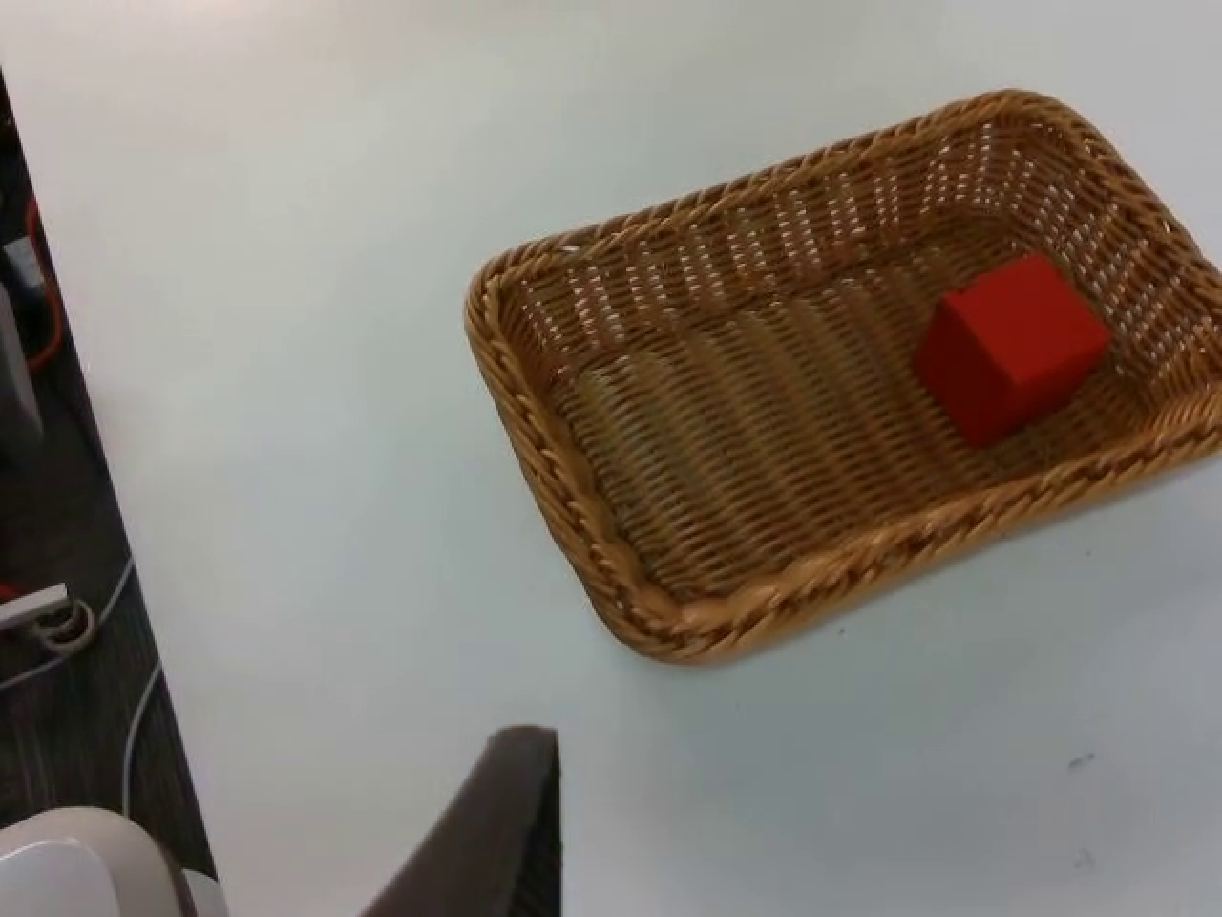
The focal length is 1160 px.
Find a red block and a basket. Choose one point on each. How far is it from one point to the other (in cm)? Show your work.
Red block: at (1012, 344), depth ≈ 45.9 cm
Basket: at (739, 459), depth ≈ 49.3 cm
Offset across the image ≈ 11.2 cm
Depth offset = 49.3 - 45.9 = 3.4 cm
Total distance = √(offset across the image² + depth offset²) = √(11.2² + 3.4²) = 11.7 cm
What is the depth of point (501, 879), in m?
0.08
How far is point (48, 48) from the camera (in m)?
0.63
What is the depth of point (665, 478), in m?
0.49
